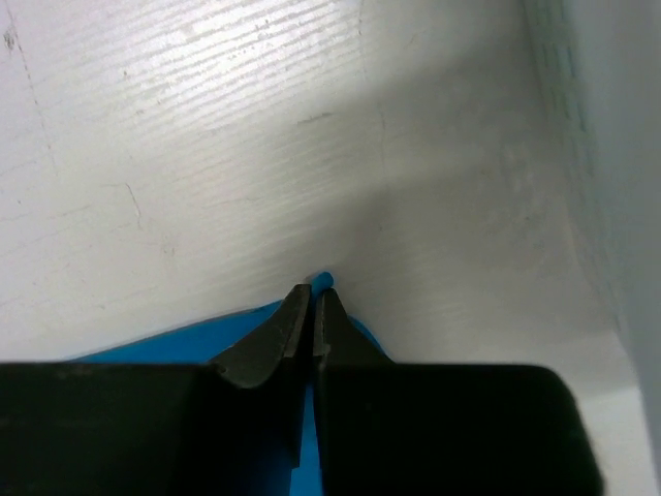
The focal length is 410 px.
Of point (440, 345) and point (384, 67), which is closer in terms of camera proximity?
point (384, 67)

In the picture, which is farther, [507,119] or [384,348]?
[384,348]

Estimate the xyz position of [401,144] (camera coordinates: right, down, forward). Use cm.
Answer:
(2.4, -3.7, 13.5)

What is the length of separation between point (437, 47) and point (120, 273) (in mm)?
137

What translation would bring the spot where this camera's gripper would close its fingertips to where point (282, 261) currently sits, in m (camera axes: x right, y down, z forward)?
(-0.012, -0.014, 0.002)

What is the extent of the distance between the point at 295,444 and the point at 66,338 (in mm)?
117

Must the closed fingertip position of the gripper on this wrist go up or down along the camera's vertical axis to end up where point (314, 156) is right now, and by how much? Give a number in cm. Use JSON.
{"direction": "up", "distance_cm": 5.0}

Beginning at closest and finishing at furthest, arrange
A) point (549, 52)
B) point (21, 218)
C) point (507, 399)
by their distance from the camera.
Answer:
point (507, 399) < point (549, 52) < point (21, 218)

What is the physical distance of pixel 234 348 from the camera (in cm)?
8.9

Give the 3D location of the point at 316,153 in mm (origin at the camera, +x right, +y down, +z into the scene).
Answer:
(-5, -34, 136)

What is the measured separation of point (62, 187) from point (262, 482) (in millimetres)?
126

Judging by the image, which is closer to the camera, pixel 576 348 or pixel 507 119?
pixel 507 119

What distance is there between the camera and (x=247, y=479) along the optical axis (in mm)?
60

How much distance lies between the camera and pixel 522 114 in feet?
0.430

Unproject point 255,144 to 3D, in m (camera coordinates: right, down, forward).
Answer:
(-0.025, -0.037, 0.135)

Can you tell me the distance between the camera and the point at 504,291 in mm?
155

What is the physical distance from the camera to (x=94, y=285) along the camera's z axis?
155mm

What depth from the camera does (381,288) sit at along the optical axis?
6.09 inches

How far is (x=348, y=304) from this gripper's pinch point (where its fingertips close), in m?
0.016

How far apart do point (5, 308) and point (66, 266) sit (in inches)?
1.35

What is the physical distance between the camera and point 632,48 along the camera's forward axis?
0.404 feet

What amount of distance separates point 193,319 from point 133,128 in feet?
0.242

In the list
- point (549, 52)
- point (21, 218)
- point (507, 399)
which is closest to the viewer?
point (507, 399)

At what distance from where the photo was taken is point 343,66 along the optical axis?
0.127 m

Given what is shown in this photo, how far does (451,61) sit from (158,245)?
0.390ft

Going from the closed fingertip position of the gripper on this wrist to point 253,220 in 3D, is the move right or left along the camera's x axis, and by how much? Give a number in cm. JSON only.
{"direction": "left", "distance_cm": 2.1}

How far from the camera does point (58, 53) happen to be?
4.96 inches
